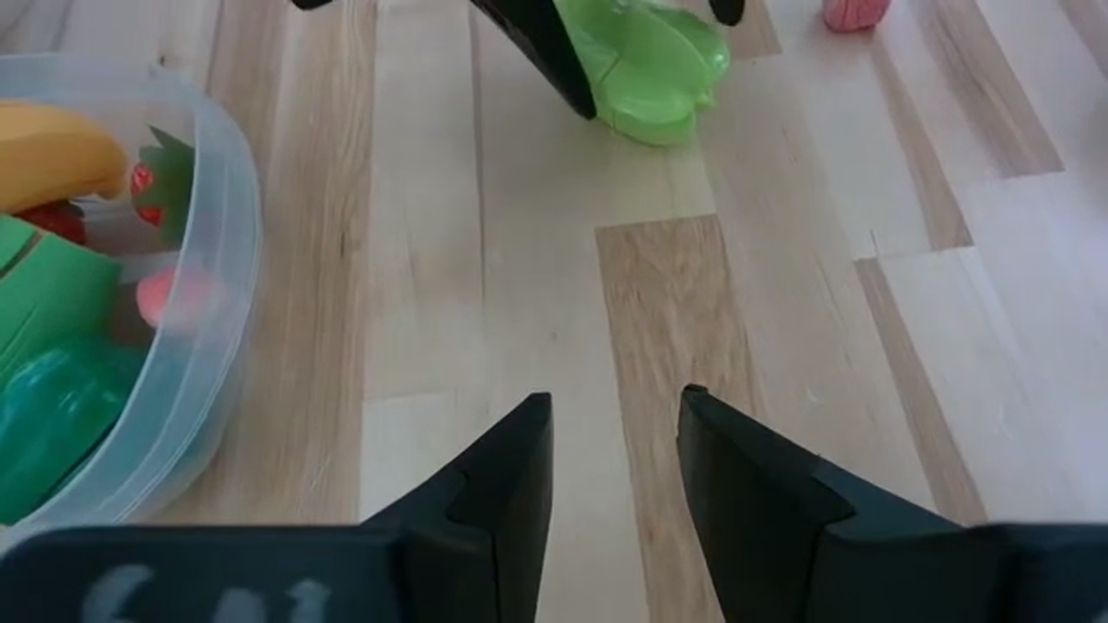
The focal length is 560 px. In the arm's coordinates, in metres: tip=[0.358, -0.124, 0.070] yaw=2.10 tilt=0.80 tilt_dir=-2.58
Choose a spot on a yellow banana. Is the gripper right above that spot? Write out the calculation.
Yellow banana: at (63, 158)
Spot straight below the gripper: (602, 482)
Gap right in the picture ≈ -0.176 m
Gap up in the picture ≈ 0.098 m
Picture right, in the arm's axes = (cos(yaw), sin(yaw)) = (cos(2.10), sin(2.10)) = (-0.505, 0.863)
Picture up, in the arm's axes = (-sin(yaw), cos(yaw)) = (-0.863, -0.505)
Move = gap right × picture right + gap up × picture up = -0.176 × (-0.505, 0.863) + 0.098 × (-0.863, -0.505) = (0.004, -0.201) m
New position = tip + move = (0.358, -0.124) + (0.004, -0.201) = (0.362, -0.325) m
Length of the move = √(0.004² + (-0.201)²) = 0.201 m
Lined up (within 0.02 m)? 0.201 ≥ 0.02, so no
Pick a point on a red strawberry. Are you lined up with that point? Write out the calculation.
Red strawberry: at (56, 217)
Spot straight below the gripper: (602, 482)
Gap right in the picture ≈ -0.187 m
Gap up in the picture ≈ 0.086 m
Picture right, in the arm's axes = (cos(yaw), sin(yaw)) = (cos(2.10), sin(2.10)) = (-0.505, 0.863)
Picture up, in the arm's axes = (-sin(yaw), cos(yaw)) = (-0.863, -0.505)
Move = gap right × picture right + gap up × picture up = -0.187 × (-0.505, 0.863) + 0.086 × (-0.863, -0.505) = (0.020, -0.205) m
New position = tip + move = (0.358, -0.124) + (0.020, -0.205) = (0.378, -0.329) m
Length of the move = √(0.020² + (-0.205)²) = 0.206 m
Lined up (within 0.02 m)? 0.206 ≥ 0.02, so no
